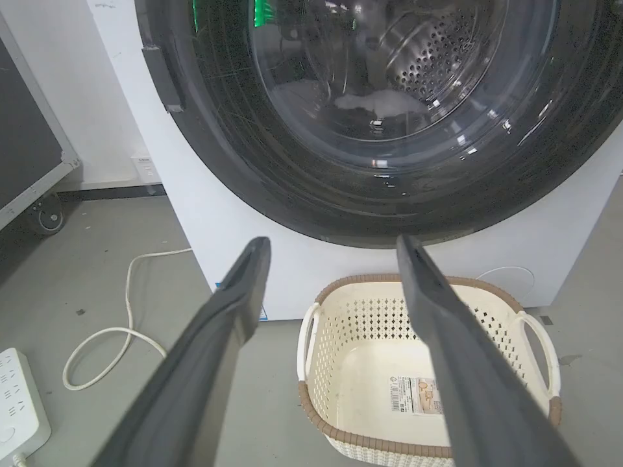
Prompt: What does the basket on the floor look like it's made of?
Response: Plastic

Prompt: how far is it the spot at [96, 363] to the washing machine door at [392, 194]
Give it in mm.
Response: 652 millimeters

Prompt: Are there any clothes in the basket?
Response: No

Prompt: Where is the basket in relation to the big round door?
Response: The basket is on the floor below the round door.

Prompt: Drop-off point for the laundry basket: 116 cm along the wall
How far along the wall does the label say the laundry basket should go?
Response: The label says it should go 116 cm along the wall.

